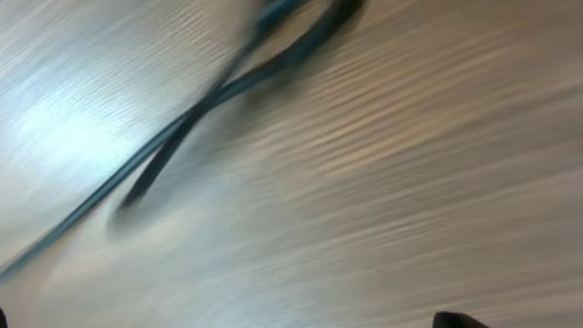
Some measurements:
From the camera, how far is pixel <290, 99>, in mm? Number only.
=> 215
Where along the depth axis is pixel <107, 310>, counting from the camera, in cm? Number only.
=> 27.7
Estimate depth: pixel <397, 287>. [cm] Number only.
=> 23.2
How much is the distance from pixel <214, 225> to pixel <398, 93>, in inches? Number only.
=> 4.2
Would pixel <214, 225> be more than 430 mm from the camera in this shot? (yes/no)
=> no
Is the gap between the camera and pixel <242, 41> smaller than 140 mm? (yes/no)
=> no
